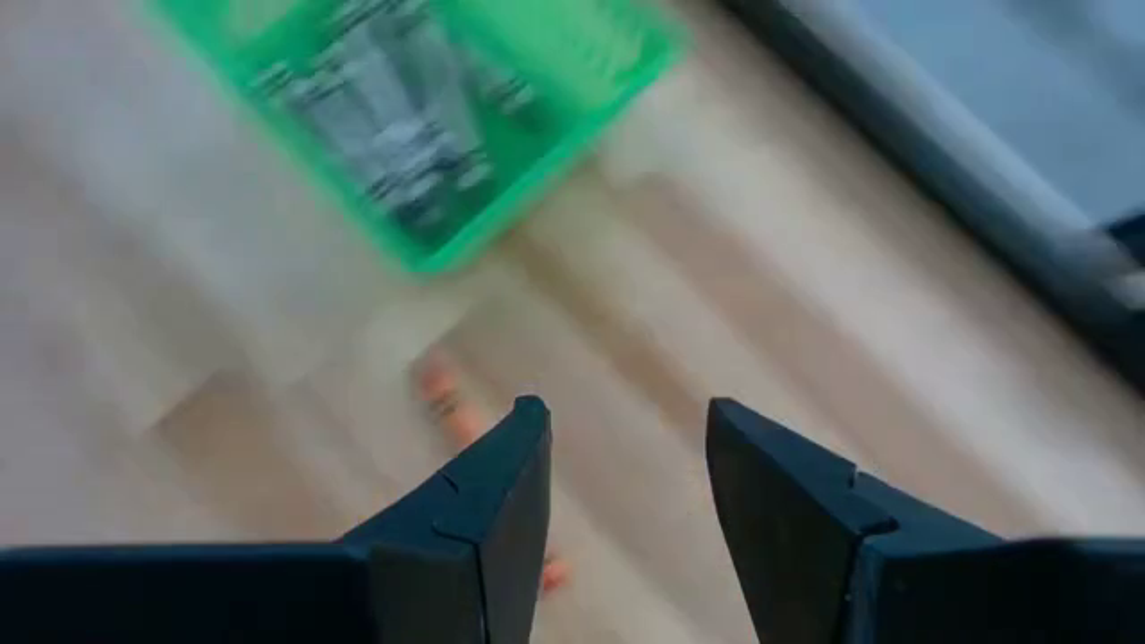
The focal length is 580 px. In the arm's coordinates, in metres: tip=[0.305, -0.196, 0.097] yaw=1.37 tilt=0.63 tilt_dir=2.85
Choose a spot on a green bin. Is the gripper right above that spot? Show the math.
Green bin: at (519, 72)
Spot straight below the gripper: (593, 450)
Error right in the picture ~ -0.031 m
Error up in the picture ~ 0.147 m
Picture right, in the arm's axes = (cos(yaw), sin(yaw)) = (cos(1.37), sin(1.37)) = (0.199, 0.980)
Picture up, in the arm's axes = (-sin(yaw), cos(yaw)) = (-0.980, 0.199)
Move = error right * picture right + error up * picture up = -0.031 * (0.199, 0.980) + 0.147 * (-0.980, 0.199) = (-0.150, -0.001) m
Goal = tip + move = (0.305, -0.196) + (-0.150, -0.001) = (0.155, -0.197) m
Distance to move = sqrt((-0.150)**2 + (-0.001)**2) = 0.150 m
Lined up (within 0.02 m)? 0.150 >= 0.02, so no
